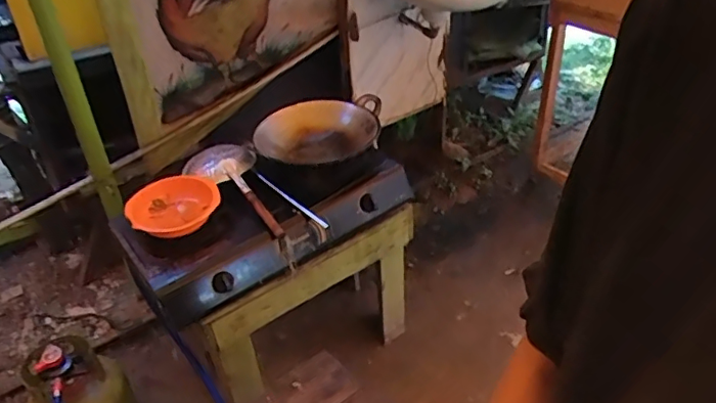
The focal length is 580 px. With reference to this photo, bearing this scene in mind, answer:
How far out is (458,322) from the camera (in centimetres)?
187.5

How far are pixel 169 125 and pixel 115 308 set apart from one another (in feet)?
2.139

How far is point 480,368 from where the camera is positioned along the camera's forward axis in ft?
5.504

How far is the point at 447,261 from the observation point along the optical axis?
7.115ft

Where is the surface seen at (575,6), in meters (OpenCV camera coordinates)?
(0.766, -0.687, 2.035)

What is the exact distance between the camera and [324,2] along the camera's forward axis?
2.123m

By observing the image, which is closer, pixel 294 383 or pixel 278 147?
pixel 294 383

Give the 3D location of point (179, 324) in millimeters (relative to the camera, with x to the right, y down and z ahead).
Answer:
(-406, 280, 1313)

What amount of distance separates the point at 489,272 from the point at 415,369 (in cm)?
56.3

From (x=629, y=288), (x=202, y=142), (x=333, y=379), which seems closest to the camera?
(x=629, y=288)

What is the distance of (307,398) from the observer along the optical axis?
1127 millimetres

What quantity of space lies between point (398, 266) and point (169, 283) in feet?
2.291

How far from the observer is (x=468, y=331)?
1.818 metres

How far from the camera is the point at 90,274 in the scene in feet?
7.060

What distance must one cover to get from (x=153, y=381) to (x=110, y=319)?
13.03 inches

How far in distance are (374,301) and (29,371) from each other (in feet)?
3.433

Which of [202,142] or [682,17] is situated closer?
[682,17]

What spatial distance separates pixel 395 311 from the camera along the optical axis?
5.907ft

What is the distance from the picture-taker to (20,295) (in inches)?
79.75

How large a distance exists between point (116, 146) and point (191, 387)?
3.444 ft

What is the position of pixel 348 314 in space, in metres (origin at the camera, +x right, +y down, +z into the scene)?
(-0.033, 0.385, 1.967)

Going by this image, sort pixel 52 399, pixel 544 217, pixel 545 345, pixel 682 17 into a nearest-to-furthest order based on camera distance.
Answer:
pixel 682 17 < pixel 545 345 < pixel 52 399 < pixel 544 217

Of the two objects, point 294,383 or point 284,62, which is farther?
point 284,62
